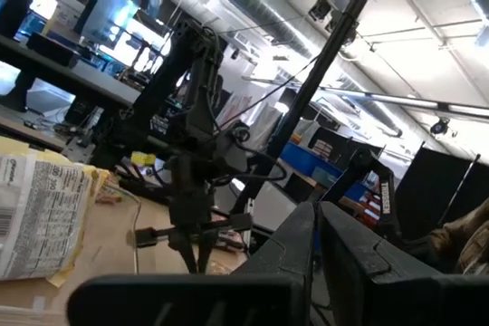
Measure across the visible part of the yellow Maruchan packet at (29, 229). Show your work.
Real size ≈ 13.5 cm
Edges: (14, 279), (54, 152)
Size in the image = sqrt((54 - 14)^2 + (279 - 152)^2) = 133 px
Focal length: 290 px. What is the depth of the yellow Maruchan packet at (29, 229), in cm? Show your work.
Distance from the camera = focal length * real size / size in the image = 290 * 13.5 / 133 = 29.4 cm
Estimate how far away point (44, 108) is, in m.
3.502
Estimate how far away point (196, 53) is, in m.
0.568
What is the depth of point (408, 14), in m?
3.248
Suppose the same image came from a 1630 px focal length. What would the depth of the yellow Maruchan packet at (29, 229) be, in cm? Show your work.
Distance from the camera = focal length * real size / size in the image = 1630 * 13.5 / 133 = 165.5 cm
